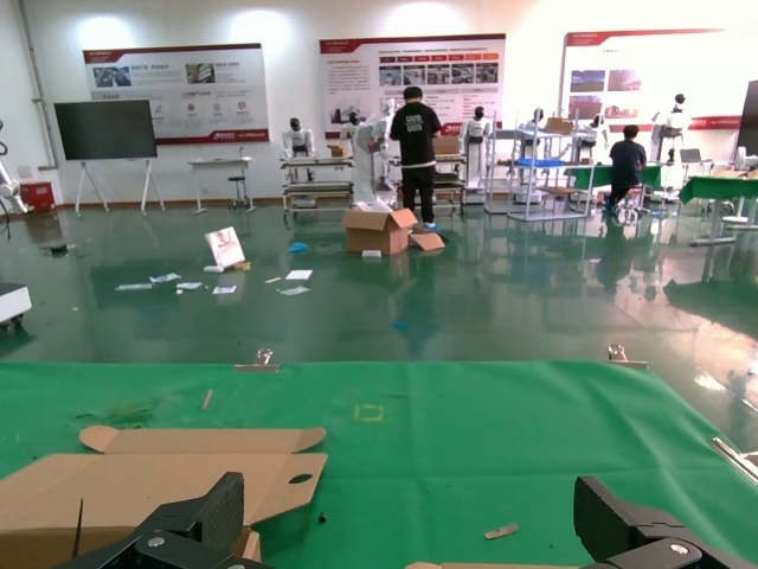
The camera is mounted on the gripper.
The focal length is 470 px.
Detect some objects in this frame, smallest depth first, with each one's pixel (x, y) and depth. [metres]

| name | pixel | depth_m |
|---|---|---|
| open cardboard box | [136, 472] | 0.500 |
| white paper bag | [225, 245] | 4.026 |
| open cardboard box | [387, 232] | 4.331 |
| white humanoid robot | [381, 125] | 5.677 |
| white humanoid robot | [669, 128] | 6.467 |
| white humanoid robot | [584, 146] | 6.561 |
| red box | [39, 196] | 6.712 |
| black display screen | [115, 129] | 6.746 |
| white wall poster | [216, 94] | 6.885 |
| white humanoid robot | [474, 134] | 6.929 |
| white wall poster | [456, 75] | 7.127 |
| white humanoid robot | [299, 142] | 7.230 |
| black stool | [243, 199] | 7.522 |

